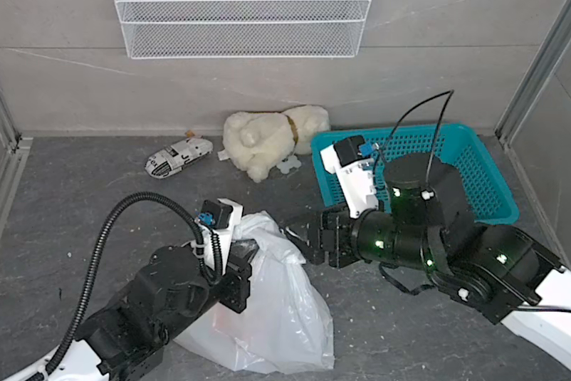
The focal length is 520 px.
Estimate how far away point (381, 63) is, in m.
1.119
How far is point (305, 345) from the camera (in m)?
0.783
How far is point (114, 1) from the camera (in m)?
0.864
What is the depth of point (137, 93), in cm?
118.9
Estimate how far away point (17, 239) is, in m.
1.059
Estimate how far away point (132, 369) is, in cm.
55.5
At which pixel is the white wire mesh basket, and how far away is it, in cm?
(265, 18), 95.7 cm
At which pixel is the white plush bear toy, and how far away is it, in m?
(255, 142), 1.065 m
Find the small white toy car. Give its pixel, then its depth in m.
(167, 161), 1.130 m
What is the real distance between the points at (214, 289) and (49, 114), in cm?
77.8
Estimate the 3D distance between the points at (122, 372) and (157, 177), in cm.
62.0
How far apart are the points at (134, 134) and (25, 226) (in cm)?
33.3
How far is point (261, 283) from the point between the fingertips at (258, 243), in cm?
6.5
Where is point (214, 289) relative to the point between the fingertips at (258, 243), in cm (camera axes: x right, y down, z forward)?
-6.0, 4.6, -9.7
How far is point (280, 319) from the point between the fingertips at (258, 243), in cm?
13.7
